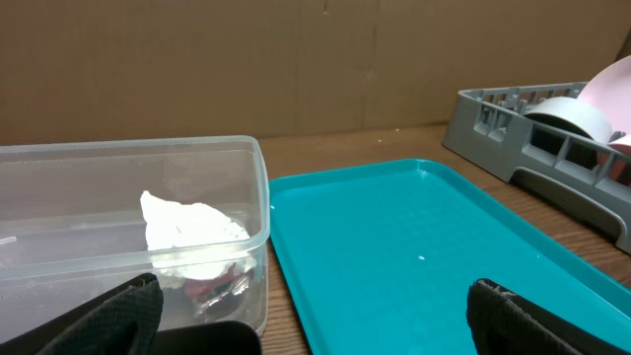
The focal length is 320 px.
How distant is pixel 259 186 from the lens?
0.27 m

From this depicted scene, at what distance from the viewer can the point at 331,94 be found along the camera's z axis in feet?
2.01

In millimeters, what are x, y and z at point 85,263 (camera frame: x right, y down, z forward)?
(-138, 51, 189)

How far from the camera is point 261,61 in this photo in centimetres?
54.9

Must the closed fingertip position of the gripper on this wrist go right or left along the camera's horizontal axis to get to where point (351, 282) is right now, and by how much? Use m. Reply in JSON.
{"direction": "right", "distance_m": 0.035}

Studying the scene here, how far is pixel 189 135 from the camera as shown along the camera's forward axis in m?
0.58

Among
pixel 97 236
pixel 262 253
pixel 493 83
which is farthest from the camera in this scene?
pixel 493 83

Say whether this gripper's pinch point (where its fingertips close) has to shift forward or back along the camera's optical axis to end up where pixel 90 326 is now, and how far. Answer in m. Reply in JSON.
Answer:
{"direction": "back", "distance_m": 0.029}

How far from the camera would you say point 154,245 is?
0.28 meters

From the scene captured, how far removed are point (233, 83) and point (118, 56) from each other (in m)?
0.17

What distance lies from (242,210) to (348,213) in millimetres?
134

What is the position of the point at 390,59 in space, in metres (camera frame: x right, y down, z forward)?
(0.142, -0.228, 0.612)

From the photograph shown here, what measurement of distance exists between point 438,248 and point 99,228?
387mm

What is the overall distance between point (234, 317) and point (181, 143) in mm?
192

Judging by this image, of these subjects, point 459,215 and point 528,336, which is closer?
point 528,336

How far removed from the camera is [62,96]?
1.628ft

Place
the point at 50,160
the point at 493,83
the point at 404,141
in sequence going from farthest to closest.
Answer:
the point at 493,83 > the point at 404,141 > the point at 50,160

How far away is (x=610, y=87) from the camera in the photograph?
1.637 feet

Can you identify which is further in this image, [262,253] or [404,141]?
[404,141]

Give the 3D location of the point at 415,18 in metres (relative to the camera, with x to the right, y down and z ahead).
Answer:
(0.182, -0.296, 0.586)

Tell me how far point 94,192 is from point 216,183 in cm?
13.0

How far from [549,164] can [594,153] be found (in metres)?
0.05

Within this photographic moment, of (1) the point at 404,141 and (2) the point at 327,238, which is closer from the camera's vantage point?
(2) the point at 327,238

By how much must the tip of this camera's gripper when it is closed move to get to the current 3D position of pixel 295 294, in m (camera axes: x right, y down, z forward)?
(-0.018, 0.069, 0.190)

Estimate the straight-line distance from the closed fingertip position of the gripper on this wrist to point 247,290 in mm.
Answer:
155

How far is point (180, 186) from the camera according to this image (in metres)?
0.37

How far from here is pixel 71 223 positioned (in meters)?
0.36
